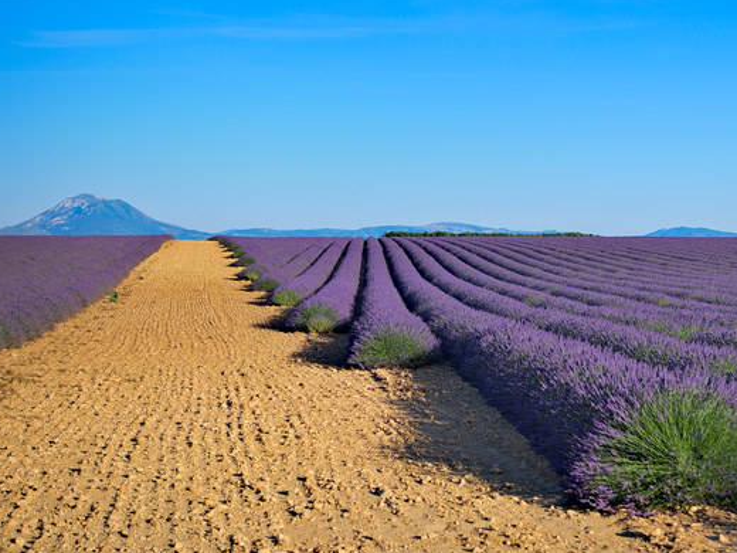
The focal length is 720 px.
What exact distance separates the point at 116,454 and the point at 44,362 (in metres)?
4.61

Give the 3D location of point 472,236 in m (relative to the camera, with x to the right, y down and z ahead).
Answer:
(7.73, -2.92, 51.57)

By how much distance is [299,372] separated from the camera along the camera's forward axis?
338 inches

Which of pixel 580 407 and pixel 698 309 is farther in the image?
pixel 698 309

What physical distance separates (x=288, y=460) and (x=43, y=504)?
56.7 inches

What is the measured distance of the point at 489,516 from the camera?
12.9 feet

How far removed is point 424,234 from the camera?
60619 millimetres

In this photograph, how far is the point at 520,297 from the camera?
499 inches

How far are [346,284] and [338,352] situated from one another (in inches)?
287

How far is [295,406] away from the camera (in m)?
6.88

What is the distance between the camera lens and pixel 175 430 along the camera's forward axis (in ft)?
20.0

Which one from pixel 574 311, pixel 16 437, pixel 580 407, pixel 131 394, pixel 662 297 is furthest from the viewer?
pixel 662 297

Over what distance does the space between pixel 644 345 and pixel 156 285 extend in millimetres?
17112

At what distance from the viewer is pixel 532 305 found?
11121 mm

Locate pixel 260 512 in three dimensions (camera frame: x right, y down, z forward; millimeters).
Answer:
(-556, 1289, 4171)

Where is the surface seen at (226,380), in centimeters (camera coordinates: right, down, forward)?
(-145, 110, 813)

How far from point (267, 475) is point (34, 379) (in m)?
4.62

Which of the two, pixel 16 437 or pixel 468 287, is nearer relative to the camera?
pixel 16 437

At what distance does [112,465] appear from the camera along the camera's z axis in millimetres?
5182

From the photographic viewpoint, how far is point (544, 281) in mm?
15891

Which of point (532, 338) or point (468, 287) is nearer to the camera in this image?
point (532, 338)

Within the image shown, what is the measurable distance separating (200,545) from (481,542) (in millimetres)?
1362

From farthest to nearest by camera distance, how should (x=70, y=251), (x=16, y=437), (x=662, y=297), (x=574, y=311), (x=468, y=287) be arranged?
(x=70, y=251) → (x=468, y=287) → (x=662, y=297) → (x=574, y=311) → (x=16, y=437)
